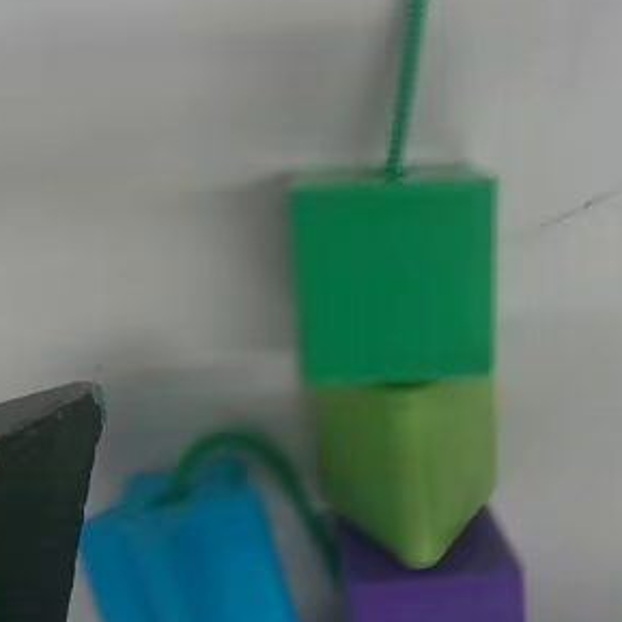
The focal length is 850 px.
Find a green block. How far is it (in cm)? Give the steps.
Location: (390, 252)
Edges: (296, 280), (494, 271)
Span in pixels = sqrt((494 - 296)**2 + (280 - 271)**2) = 198 px
Real span ~ 2.7 cm
Distance from the camera = focal length * real span / span in pixels = 850 * 2.7 / 198 = 11.6 cm
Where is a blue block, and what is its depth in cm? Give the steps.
Location: (184, 575)
Edges: (98, 608), (275, 554)
Span in pixels = sqrt((275 - 98)**2 + (608 - 554)**2) = 185 px
Real span ~ 3.0 cm
Distance from the camera = focal length * real span / span in pixels = 850 * 3.0 / 185 = 13.8 cm
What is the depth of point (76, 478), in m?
0.094
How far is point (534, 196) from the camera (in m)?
0.142
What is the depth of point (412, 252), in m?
0.113
